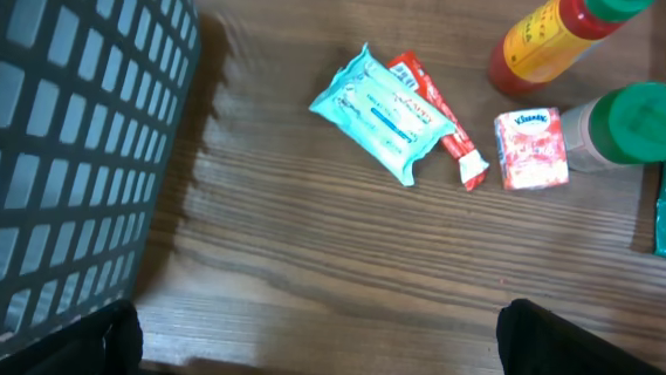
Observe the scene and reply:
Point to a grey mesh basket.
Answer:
[55, 150]

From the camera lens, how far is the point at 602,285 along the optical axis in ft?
1.252

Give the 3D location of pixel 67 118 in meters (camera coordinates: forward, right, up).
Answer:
(0.197, -0.141, 0.036)

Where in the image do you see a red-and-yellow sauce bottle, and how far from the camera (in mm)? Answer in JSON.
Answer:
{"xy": [558, 32], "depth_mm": 279}

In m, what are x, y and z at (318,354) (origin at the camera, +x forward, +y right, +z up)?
(0.380, -0.014, -0.167)

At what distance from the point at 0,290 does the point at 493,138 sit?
15.77 inches

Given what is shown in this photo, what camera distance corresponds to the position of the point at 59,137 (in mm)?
195

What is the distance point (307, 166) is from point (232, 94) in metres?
0.109

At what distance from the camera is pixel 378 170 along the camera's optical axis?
0.389m

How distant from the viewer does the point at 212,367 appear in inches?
14.98

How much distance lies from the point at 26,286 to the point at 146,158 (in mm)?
137

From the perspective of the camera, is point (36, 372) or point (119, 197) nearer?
point (36, 372)

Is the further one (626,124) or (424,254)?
(424,254)

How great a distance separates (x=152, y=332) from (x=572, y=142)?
0.447 m

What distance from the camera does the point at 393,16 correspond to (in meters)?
0.398

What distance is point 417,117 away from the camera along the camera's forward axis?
0.357 metres

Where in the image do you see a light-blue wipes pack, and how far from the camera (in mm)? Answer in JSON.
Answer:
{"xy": [377, 113], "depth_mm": 362}

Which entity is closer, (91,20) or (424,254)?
(91,20)

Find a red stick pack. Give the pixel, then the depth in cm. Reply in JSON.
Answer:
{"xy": [458, 142], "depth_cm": 37.5}

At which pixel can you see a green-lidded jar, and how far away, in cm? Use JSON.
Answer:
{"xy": [636, 123], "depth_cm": 30.4}

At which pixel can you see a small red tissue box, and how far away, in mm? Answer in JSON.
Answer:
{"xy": [531, 148], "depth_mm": 361}

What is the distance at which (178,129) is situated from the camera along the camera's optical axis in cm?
39.1

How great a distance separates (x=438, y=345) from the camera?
14.97 inches
